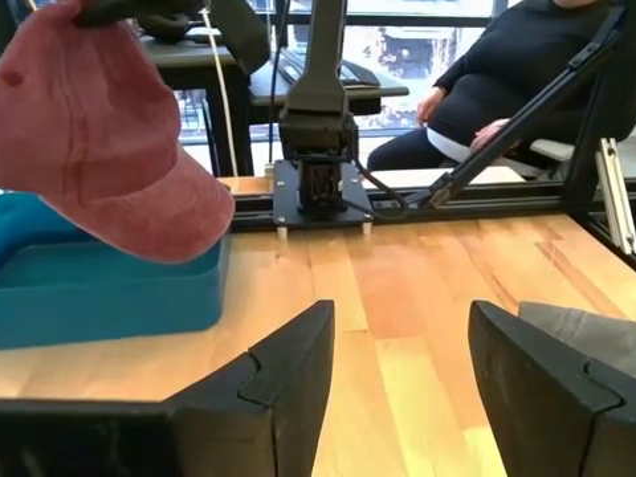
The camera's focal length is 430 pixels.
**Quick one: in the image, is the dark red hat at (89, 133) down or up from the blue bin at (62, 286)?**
up

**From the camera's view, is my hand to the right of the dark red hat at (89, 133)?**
Yes

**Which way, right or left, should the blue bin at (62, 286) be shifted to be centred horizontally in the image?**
right

